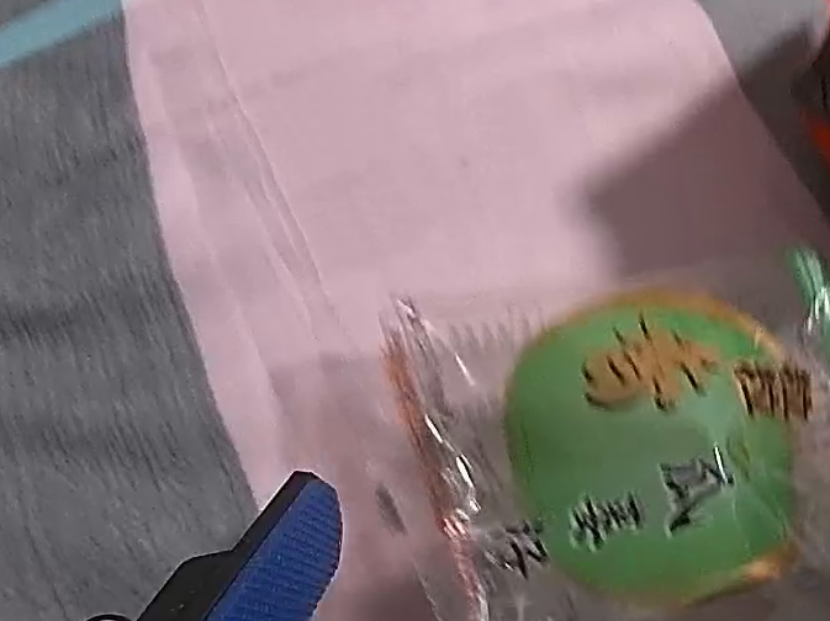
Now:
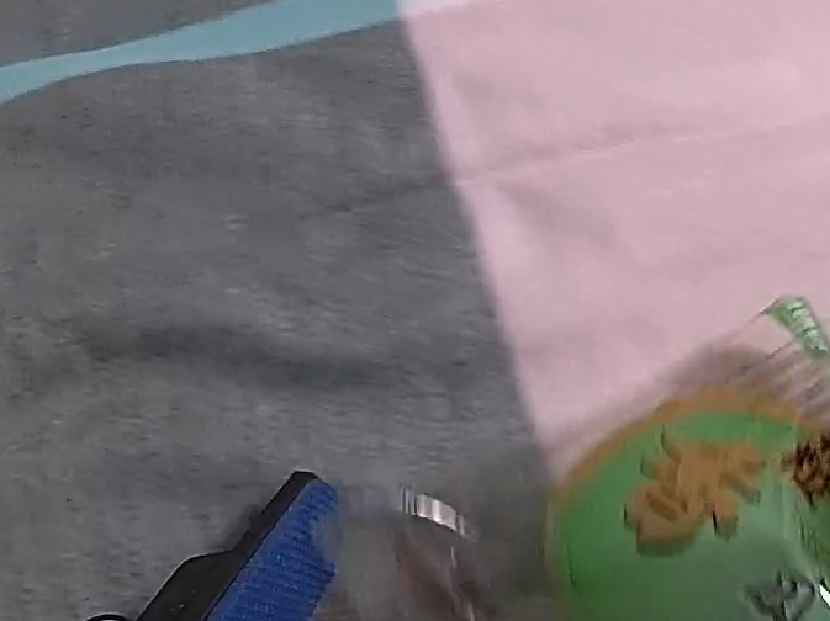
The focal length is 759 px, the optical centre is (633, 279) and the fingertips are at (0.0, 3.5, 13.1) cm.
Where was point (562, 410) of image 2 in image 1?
[218, 331]
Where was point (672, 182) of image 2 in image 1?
[332, 116]
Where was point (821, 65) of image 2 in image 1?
out of view
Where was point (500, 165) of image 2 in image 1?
[183, 124]
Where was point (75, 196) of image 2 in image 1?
out of view
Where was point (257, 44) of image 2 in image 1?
[10, 55]
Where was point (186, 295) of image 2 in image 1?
out of view
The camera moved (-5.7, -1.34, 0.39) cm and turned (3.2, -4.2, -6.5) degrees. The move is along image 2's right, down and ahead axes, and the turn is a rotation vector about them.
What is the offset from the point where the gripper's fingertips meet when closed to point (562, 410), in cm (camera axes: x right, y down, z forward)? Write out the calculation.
Same point in image 1: (218, 331)
Lens distortion: too large to triangulate
Depth ~ 12.8 cm
Right of the camera = (x - centre x) * depth / focal length = (562 - 633) * 12.8 / 759 = -1.2 cm
Down from the camera = (y - centre y) * depth / focal length = (410 - 279) * 12.8 / 759 = 2.2 cm
Offset = (right, down, depth) - fingertips = (-1.2, 2.2, 12.8) - (0.0, 3.5, 13.1) = (-1.2, -1.3, -0.3) cm
Is that point where the fingertips would close? maybe
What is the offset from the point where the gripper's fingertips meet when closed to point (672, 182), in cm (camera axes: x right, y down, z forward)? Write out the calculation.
Same point in image 1: (332, 116)
Lens distortion: too large to triangulate
Depth ~ 15.3 cm
Right of the camera = (x - centre x) * depth / focal length = (672 - 633) * 15.3 / 759 = 0.8 cm
Down from the camera = (y - centre y) * depth / focal length = (182 - 279) * 15.3 / 759 = -2.0 cm
Offset = (right, down, depth) - fingertips = (0.8, -2.0, 15.3) - (0.0, 3.5, 13.1) = (0.8, -5.5, 2.2) cm
Is that point where the fingertips would close? no
